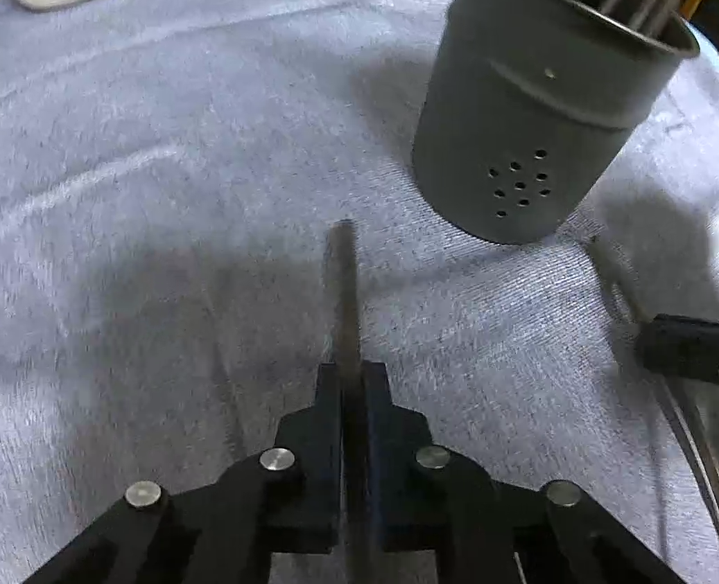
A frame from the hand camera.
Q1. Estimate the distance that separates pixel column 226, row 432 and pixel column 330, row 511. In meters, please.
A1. approx 0.063 m

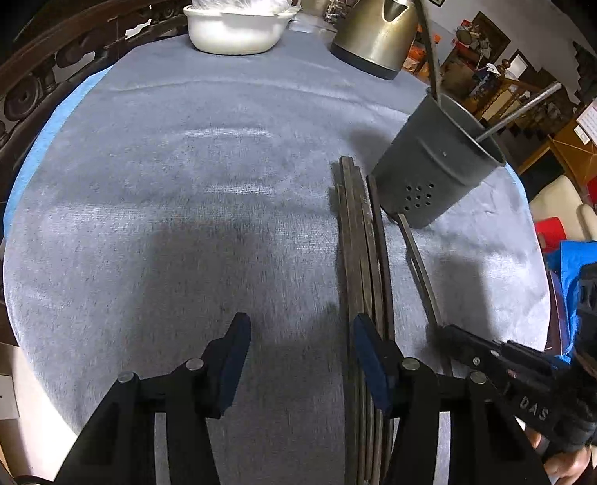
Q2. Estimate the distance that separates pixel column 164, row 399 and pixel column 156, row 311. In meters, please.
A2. approx 0.072 m

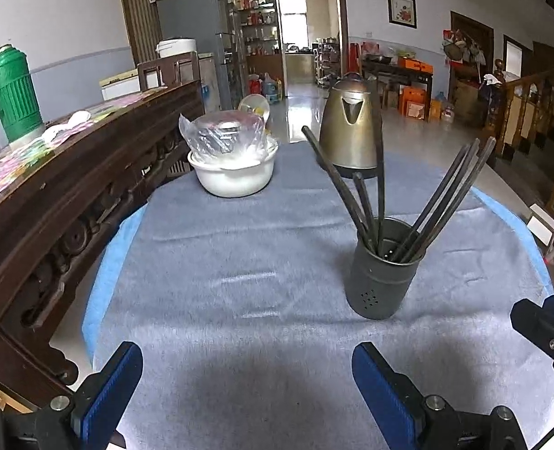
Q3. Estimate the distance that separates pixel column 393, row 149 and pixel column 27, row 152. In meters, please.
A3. approx 2.617 m

